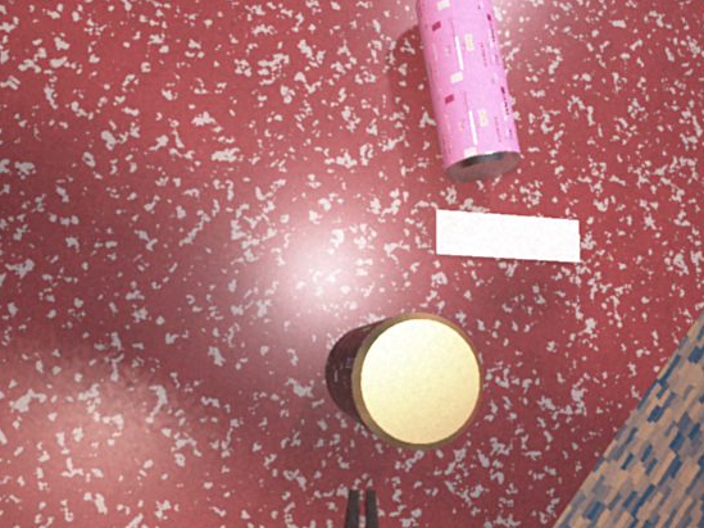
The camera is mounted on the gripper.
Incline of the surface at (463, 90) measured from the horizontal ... 33 deg
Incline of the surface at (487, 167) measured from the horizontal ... 90 deg
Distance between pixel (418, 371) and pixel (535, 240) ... 19.8 centimeters
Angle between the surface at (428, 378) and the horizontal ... 0 deg
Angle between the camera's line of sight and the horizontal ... 77 deg
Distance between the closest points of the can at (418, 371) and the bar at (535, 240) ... 6.5 centimeters
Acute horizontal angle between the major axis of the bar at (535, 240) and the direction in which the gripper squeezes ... 0 deg
